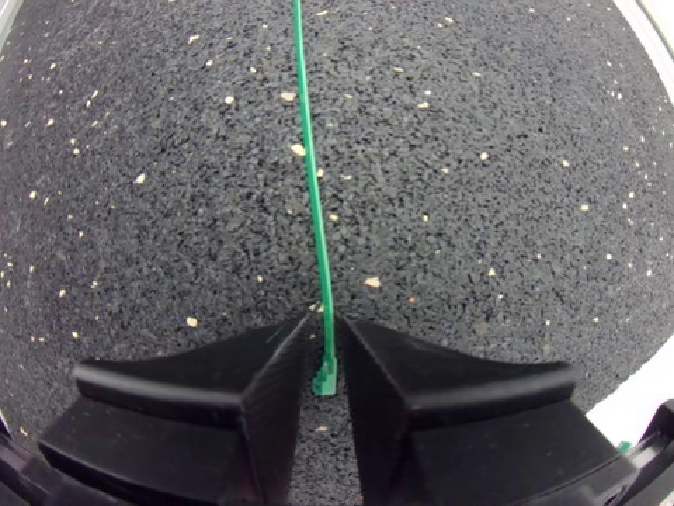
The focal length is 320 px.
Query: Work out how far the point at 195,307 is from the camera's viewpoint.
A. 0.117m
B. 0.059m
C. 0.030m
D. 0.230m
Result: A
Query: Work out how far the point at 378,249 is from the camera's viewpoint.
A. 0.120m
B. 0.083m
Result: A
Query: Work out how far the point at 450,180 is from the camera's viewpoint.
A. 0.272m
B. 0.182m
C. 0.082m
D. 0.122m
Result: D
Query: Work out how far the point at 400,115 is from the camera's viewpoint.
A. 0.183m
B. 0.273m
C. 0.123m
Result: C
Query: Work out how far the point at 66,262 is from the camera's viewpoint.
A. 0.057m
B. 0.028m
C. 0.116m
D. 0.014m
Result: C
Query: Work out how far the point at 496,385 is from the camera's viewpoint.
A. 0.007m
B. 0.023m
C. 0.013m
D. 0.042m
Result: D
